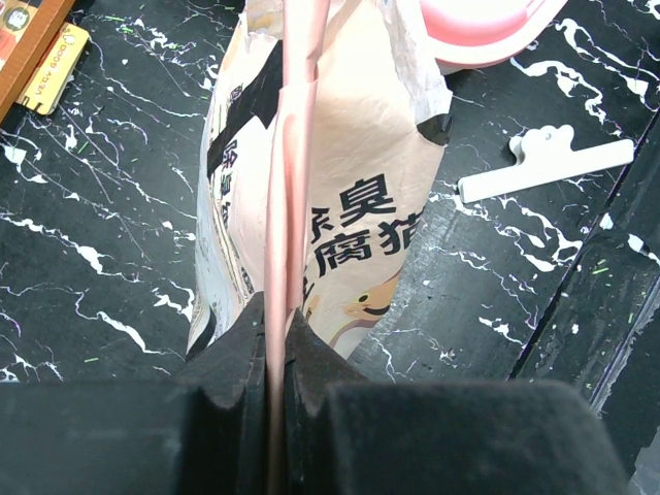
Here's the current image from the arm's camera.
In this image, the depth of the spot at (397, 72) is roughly 14.6 cm.
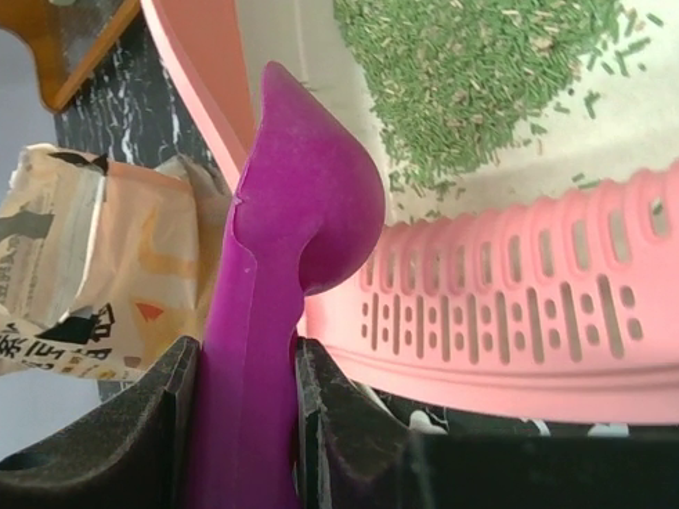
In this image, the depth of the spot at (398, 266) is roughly 25.9 cm.
